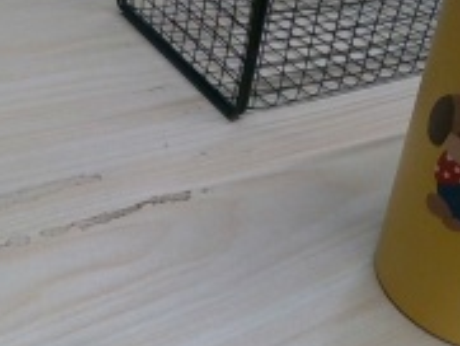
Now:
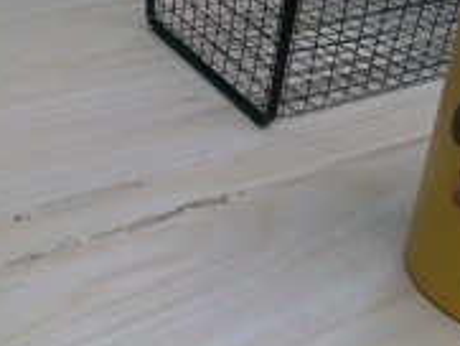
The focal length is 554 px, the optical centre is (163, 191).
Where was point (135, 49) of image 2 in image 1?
[104, 34]
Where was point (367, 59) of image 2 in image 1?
[343, 52]
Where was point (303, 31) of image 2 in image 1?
[278, 21]
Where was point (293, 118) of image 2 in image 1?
[264, 111]
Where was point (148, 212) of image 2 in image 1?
[105, 208]
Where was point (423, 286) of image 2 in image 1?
[392, 294]
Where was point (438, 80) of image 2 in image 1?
[415, 77]
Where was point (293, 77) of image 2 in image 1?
[266, 69]
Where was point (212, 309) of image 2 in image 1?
[167, 315]
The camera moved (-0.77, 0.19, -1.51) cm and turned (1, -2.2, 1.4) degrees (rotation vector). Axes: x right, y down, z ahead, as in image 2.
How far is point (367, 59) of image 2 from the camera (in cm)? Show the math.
Same point in image 1: (343, 52)
Lens distortion: small
With the camera's turn undone = (343, 52) rotated by (-1, 2.2, -1.4) degrees = (363, 56)
Disparity in x = 363 - 367 = -4 px, too small to triangulate
Depth ≈ 34.0 cm
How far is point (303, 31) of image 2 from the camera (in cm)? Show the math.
Same point in image 1: (278, 21)
Lens distortion: small
With the camera's turn undone = (278, 21) rotated by (-1, 2.2, -1.4) degrees = (296, 27)
Disparity in x = 296 - 303 = -7 px, too small to triangulate
Depth ≈ 37.5 cm
